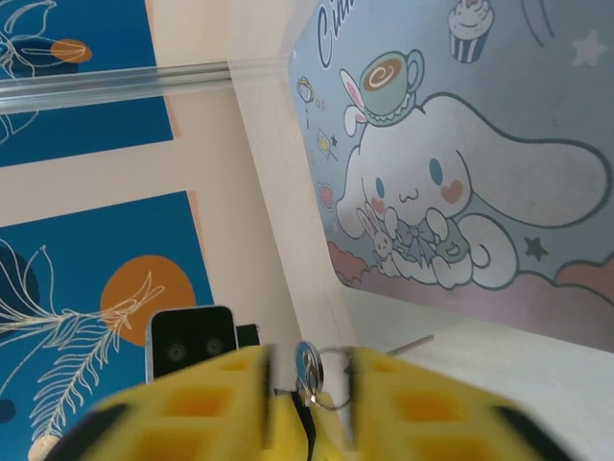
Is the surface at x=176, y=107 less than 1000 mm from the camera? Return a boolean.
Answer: True
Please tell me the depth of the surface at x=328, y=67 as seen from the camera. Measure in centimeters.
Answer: 16.2 cm.
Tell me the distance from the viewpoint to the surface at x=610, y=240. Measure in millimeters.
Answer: 71 mm.
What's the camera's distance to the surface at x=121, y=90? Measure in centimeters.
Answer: 72.3 cm.
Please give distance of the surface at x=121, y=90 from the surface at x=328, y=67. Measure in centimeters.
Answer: 69.9 cm.
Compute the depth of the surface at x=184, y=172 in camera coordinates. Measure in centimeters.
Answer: 73.4 cm.
